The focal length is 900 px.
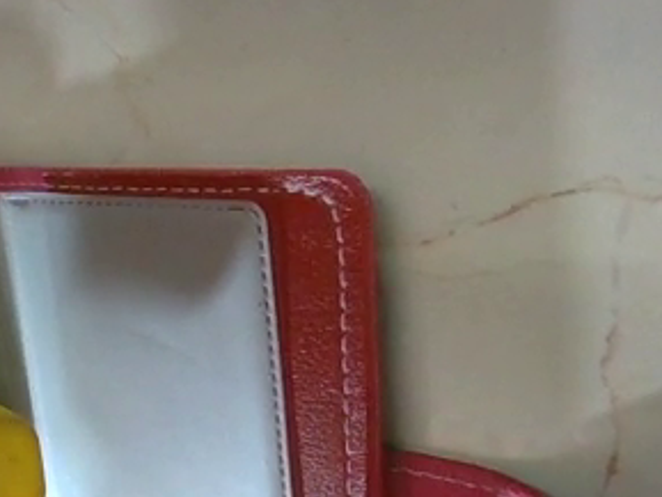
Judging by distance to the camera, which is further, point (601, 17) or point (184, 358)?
point (184, 358)

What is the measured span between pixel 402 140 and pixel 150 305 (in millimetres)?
45

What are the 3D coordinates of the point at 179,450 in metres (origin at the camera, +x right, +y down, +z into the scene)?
(-0.024, 0.031, 0.137)

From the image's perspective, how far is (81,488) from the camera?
15.0 centimetres

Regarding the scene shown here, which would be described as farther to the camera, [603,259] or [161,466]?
[161,466]

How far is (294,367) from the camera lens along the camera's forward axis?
0.123 metres

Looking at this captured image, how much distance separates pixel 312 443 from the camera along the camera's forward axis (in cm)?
12.5

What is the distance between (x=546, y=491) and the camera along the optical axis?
0.120 metres

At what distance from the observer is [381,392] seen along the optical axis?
12.8cm

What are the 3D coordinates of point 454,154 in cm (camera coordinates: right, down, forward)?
(1.5, -1.1, 11.5)

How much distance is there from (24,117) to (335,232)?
0.208 feet

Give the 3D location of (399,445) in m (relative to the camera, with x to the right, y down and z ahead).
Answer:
(0.009, 0.028, 0.129)

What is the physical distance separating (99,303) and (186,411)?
0.022 m

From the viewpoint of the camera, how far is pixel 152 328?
0.134 meters

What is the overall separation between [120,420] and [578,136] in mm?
81

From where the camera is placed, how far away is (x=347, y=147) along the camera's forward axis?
12.2 cm

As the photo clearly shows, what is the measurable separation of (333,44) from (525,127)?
0.027m

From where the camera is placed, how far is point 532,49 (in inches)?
4.25

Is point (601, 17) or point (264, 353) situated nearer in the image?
point (601, 17)

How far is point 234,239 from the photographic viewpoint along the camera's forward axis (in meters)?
0.124

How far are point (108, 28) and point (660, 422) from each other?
93 mm
